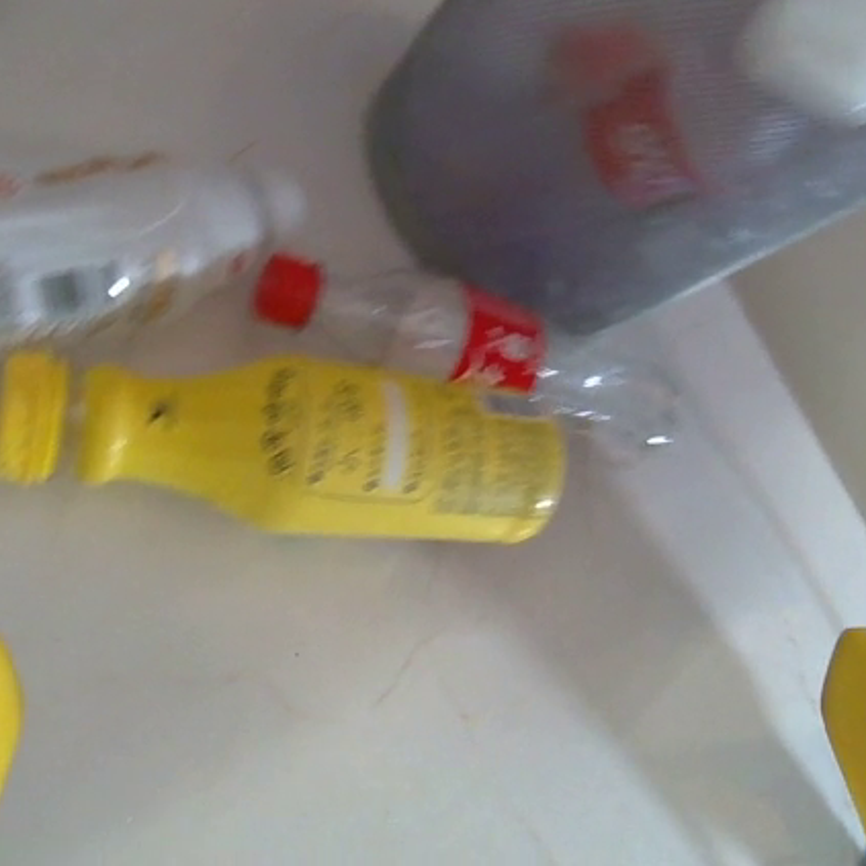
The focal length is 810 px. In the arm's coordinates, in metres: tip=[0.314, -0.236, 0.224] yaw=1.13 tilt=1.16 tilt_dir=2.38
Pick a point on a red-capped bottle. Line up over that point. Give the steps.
Red-capped bottle: at (437, 330)
Going straight down, the gripper lands at: (9, 822)
Error right in the picture ≈ 0.114 m
Error up in the picture ≈ 0.191 m
Picture right, in the arm's axes = (cos(yaw), sin(yaw)) = (cos(1.13), sin(1.13)) = (0.427, 0.904)
Picture up, in the arm's axes = (-sin(yaw), cos(yaw)) = (-0.904, 0.427)
Move = error right · picture right + error up · picture up = 0.114 · (0.427, 0.904) + 0.191 · (-0.904, 0.427) = (-0.124, 0.185) m
New position = tip + move = (0.314, -0.236) + (-0.124, 0.185) = (0.190, -0.051) m
Distance to move = √((-0.124)² + 0.185²) = 0.223 m
Lined up already (within 0.02 m)? 0.223 ≥ 0.02, so no
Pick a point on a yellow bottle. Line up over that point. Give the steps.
Yellow bottle: at (304, 451)
Going straight down, the gripper lands at: (9, 822)
Error right in the picture ≈ 0.052 m
Error up in the picture ≈ 0.110 m
Picture right, in the arm's axes = (cos(yaw), sin(yaw)) = (cos(1.13), sin(1.13)) = (0.427, 0.904)
Picture up, in the arm's axes = (-sin(yaw), cos(yaw)) = (-0.904, 0.427)
Move = error right · picture right + error up · picture up = 0.052 · (0.427, 0.904) + 0.110 · (-0.904, 0.427) = (-0.077, 0.094) m
New position = tip + move = (0.314, -0.236) + (-0.077, 0.094) = (0.237, -0.142) m
Distance to move = √((-0.077)² + 0.094²) = 0.122 m
Lined up already (within 0.02 m)? 0.122 ≥ 0.02, so no
